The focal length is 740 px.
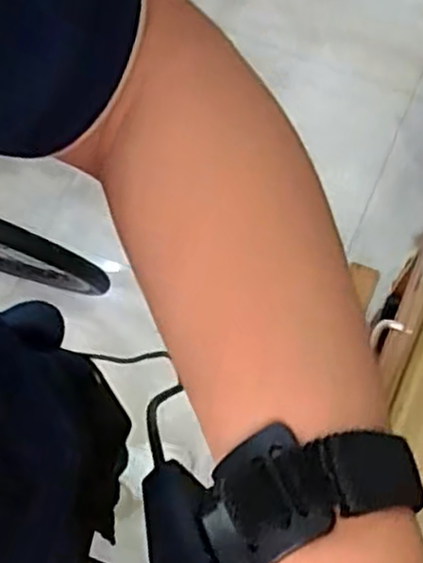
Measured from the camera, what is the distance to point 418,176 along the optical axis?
64.67 inches

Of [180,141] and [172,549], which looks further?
[180,141]

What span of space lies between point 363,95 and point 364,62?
0.080 meters

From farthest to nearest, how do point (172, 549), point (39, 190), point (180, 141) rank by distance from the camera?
point (39, 190)
point (180, 141)
point (172, 549)

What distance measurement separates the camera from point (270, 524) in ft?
0.679

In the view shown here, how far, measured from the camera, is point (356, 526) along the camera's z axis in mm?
195

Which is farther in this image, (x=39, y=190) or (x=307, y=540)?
(x=39, y=190)

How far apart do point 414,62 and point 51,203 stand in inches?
34.83

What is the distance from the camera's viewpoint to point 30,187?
5.462 ft

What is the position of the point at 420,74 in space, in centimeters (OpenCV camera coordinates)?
(47.9, -47.0, 175.3)

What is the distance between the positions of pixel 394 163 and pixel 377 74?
291 millimetres

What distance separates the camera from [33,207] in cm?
167.9

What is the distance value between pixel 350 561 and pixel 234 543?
4.9 centimetres

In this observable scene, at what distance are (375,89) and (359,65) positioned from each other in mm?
68

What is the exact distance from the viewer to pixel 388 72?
71.18 inches

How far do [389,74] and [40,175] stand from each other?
2.804 feet

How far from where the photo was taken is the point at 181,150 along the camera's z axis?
0.274 meters

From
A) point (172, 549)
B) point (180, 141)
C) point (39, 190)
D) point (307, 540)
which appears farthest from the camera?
point (39, 190)

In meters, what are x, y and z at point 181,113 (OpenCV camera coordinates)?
(-0.011, -0.060, 0.273)

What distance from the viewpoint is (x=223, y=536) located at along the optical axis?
0.233 meters

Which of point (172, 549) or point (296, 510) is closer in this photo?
point (296, 510)

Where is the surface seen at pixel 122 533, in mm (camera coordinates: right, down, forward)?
(-163, 461, 1308)

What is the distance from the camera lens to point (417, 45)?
5.690 ft
